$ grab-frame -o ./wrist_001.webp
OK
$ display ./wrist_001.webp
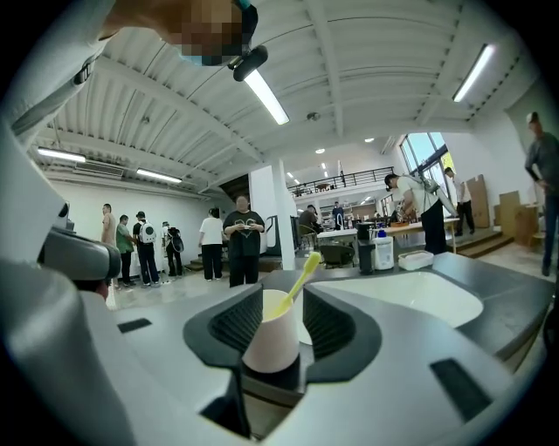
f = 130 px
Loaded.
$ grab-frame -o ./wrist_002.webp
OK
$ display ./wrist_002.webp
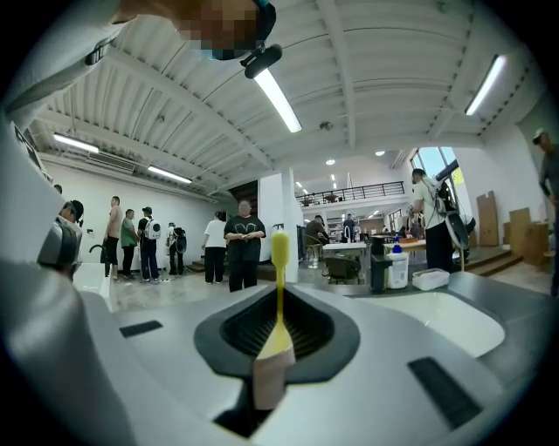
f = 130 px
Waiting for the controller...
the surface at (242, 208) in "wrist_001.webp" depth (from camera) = 1.6 m
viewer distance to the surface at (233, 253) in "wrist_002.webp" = 1.4 m
